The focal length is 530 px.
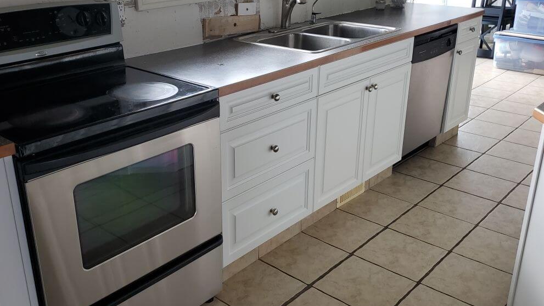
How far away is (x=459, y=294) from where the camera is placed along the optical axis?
7.27 ft

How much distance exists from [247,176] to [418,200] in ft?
4.17

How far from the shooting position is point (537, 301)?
1.77 meters

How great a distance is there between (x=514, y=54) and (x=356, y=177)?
351 centimetres

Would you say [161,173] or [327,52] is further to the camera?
[327,52]

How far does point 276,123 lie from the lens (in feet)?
7.11

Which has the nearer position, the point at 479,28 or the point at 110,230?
the point at 110,230

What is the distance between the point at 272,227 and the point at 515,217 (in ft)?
4.43

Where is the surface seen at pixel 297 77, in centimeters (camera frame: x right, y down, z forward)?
(10, -31, 219)

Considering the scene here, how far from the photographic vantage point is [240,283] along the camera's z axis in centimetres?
225

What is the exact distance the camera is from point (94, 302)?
5.29ft

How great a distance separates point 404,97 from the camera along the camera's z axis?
9.94 ft

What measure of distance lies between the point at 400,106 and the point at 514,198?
810mm

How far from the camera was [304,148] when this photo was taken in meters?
2.38

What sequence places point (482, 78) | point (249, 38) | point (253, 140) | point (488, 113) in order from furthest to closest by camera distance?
point (482, 78) → point (488, 113) → point (249, 38) → point (253, 140)

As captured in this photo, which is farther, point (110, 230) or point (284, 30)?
point (284, 30)

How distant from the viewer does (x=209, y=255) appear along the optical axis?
2004mm

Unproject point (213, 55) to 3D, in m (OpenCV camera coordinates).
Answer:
(-0.26, -0.43, 2.31)

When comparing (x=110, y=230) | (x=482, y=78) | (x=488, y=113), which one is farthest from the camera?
(x=482, y=78)

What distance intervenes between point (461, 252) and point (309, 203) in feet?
2.38

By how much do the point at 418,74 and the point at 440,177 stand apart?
25.6 inches

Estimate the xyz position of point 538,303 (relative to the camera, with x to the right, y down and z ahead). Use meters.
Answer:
(0.85, 0.48, 1.77)

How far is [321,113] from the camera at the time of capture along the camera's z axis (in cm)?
241
